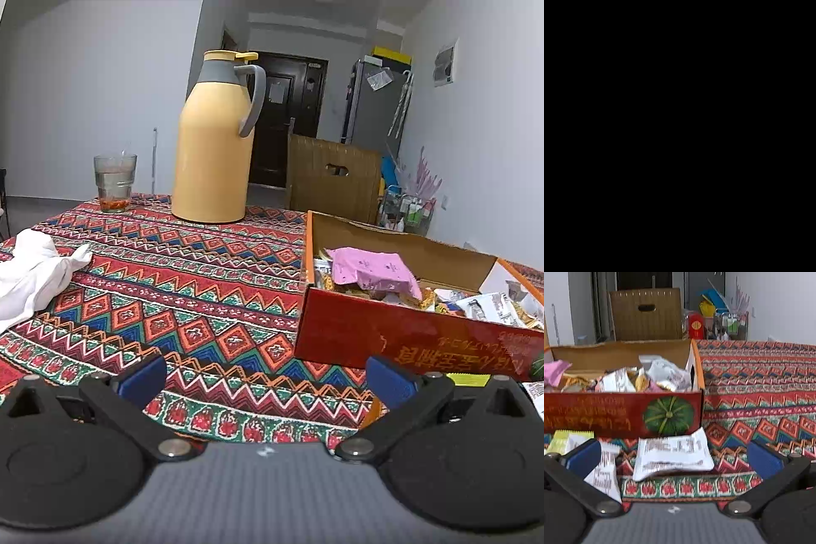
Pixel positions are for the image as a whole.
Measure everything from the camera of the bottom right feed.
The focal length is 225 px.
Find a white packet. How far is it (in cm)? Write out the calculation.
Pixel: (674, 454)
Endpoints: (635, 459), (708, 448)
Apparent size = √((708 − 635)² + (459 − 448)²) = 74 px
Physical size ≈ 7.9 cm
Depth = focal length × physical size ÷ apparent size = 225 × 7.9 ÷ 74 = 24.0 cm
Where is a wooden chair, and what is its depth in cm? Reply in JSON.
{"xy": [645, 315], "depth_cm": 114.6}
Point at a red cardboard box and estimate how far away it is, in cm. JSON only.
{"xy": [596, 412], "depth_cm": 25.2}
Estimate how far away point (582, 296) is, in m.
2.765
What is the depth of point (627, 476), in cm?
21.7
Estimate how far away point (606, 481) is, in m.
0.194
